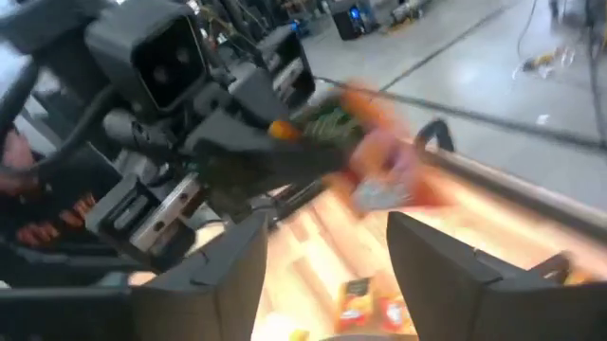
Compute the displacement from the fingertips to the sachet at (380,166) in the end-effector frame. Answer: Travel 2.7 centimetres right, 0.8 centimetres up and 3.9 centimetres forward.
